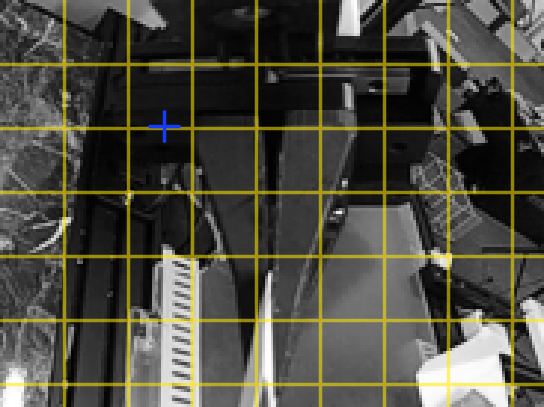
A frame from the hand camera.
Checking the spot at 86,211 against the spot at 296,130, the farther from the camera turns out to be the spot at 86,211.
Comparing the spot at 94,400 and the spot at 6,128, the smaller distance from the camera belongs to the spot at 94,400.
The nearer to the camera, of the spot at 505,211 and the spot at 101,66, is the spot at 101,66.
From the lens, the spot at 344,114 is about 16 cm away.
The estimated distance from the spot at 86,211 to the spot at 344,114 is 38 cm.
